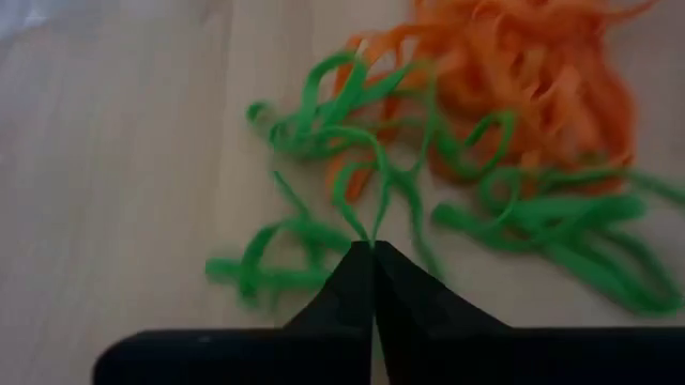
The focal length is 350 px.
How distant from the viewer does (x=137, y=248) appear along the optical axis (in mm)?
135

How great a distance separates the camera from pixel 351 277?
0.259 ft

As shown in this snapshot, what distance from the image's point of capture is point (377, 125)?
0.136 metres

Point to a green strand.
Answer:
(353, 209)

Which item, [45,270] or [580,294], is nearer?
[580,294]

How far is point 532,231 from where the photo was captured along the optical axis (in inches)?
4.42

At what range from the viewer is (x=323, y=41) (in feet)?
0.556

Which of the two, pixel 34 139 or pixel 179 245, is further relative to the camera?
pixel 34 139

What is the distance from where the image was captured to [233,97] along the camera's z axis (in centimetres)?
16.1

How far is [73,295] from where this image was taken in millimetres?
130

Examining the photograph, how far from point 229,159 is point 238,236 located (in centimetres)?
3.5

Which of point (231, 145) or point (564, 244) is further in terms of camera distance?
point (231, 145)

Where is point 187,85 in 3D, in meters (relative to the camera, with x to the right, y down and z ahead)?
(-0.077, -0.054, 0.169)

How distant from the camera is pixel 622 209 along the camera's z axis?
11.0 cm

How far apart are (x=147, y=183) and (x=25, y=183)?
6.1 centimetres

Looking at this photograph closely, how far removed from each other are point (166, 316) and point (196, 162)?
0.063 meters

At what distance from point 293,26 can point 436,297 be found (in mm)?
158

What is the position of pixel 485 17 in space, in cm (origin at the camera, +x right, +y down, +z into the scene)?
(5.3, -6.7, 12.9)
